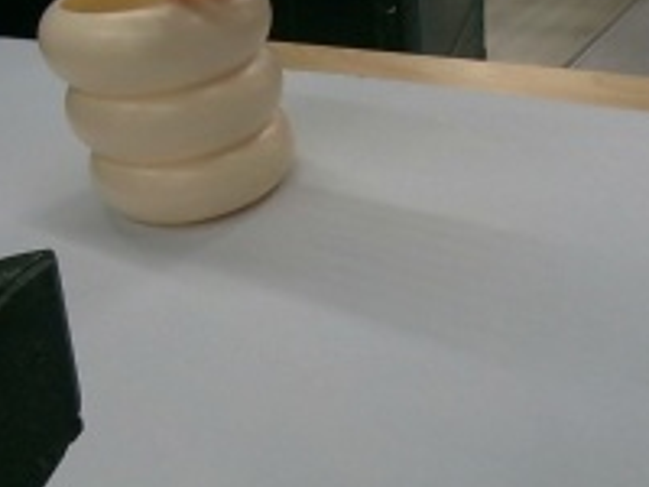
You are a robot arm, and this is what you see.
Prompt: Order the surface at (8, 124) and the surface at (287, 264) by distance to the camera: which is closest?
Response: surface at (287, 264)

Prompt: Need to know if the surface at (167, 381) is further from the camera than the surface at (147, 95).
Response: no

Prompt: Along the viewing direction, how far away is the surface at (582, 37) (centimeters)?
Response: 255.6

Prompt: Given the surface at (504, 43) and the surface at (40, 154), return the one closer to the camera.
Response: surface at (40, 154)

